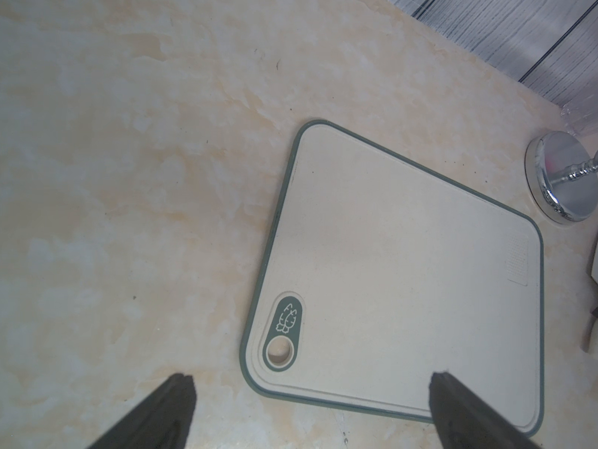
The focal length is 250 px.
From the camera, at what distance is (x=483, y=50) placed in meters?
0.42

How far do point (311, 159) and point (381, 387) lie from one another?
242 millimetres

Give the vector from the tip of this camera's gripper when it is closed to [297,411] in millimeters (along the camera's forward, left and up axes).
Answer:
(140, 1, -113)

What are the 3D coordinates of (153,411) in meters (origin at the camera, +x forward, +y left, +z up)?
(0.071, 0.042, -0.050)

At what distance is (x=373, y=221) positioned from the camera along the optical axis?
11.73 inches

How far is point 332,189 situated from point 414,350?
19.4 centimetres

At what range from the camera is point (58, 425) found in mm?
182

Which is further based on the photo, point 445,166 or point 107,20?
point 445,166

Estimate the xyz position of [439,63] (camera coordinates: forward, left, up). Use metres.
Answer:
(0.391, -0.217, 0.233)

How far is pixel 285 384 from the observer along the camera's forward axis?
0.766ft

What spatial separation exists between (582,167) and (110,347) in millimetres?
641

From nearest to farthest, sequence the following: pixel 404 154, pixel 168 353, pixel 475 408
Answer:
pixel 475 408
pixel 168 353
pixel 404 154

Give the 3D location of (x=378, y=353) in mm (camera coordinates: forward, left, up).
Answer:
(268, -85, -130)

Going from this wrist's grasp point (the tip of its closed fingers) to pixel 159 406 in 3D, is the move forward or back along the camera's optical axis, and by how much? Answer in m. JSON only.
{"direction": "back", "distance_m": 0.021}

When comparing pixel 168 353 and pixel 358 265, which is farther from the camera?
pixel 358 265

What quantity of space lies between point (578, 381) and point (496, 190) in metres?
0.28

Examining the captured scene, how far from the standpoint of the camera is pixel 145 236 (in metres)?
0.22

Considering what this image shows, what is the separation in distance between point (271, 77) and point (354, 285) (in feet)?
0.79

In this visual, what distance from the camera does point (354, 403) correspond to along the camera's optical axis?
0.822 feet

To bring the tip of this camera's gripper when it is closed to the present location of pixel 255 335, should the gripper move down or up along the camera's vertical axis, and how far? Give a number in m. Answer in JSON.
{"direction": "down", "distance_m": 0.045}

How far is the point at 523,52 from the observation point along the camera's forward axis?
0.42m

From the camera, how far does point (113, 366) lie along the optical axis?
19.8 centimetres

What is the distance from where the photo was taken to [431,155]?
1.144ft

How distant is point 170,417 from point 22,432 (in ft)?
0.66

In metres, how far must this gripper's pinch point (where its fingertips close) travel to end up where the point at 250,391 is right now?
0.17

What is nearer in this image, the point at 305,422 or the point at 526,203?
the point at 305,422

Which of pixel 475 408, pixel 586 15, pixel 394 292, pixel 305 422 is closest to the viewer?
pixel 475 408
